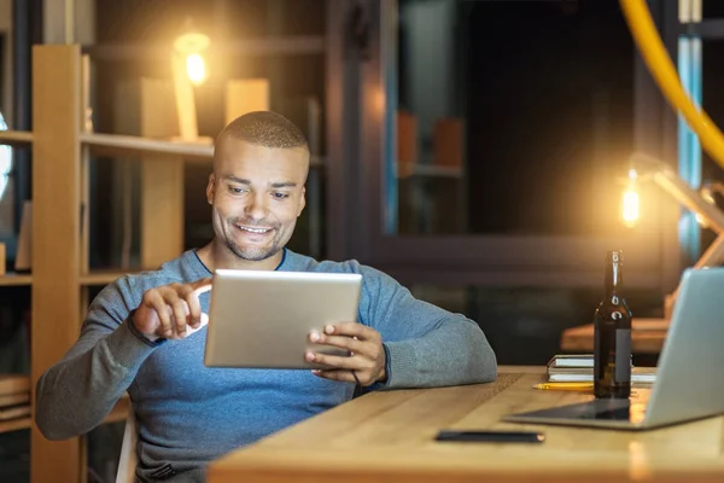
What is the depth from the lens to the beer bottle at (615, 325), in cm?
308.2
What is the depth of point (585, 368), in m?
3.324
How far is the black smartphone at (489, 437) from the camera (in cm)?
259.4
